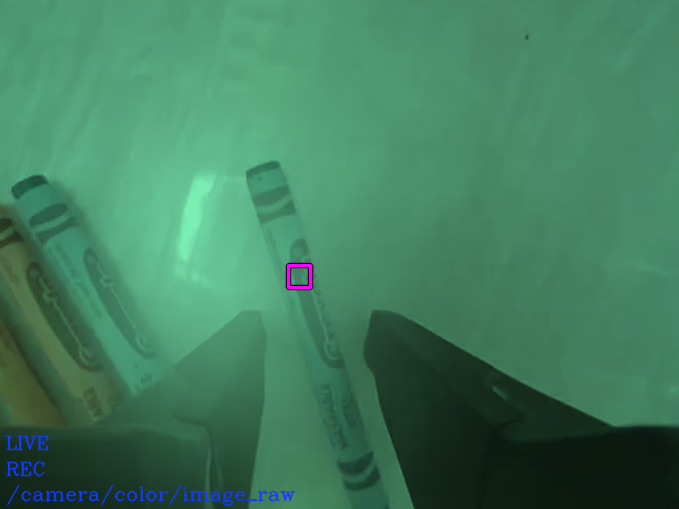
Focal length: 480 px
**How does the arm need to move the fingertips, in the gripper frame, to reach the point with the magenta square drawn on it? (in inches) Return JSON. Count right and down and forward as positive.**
{"right_in": -0.2, "down_in": -0.6, "forward_in": -0.1}

